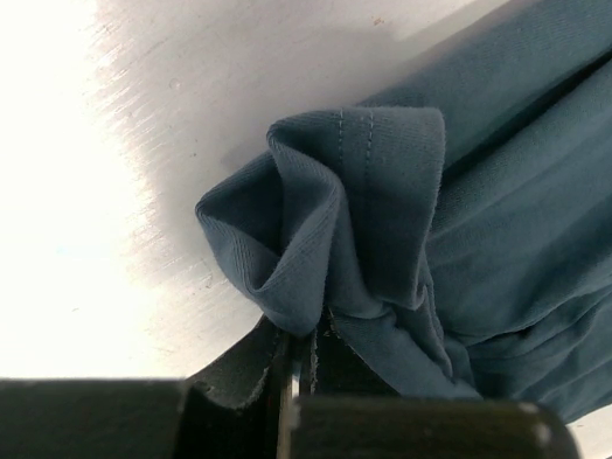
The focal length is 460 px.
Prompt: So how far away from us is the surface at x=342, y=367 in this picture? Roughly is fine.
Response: About 9cm.

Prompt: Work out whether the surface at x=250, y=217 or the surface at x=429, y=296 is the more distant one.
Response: The surface at x=429, y=296.

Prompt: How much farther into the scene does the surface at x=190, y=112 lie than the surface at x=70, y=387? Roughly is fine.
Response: About 8cm.

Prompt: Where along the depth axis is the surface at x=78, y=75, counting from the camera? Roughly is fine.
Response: About 11cm.

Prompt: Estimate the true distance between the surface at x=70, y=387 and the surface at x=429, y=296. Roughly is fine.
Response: About 13cm.

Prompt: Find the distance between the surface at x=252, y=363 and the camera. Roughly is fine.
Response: About 9cm.

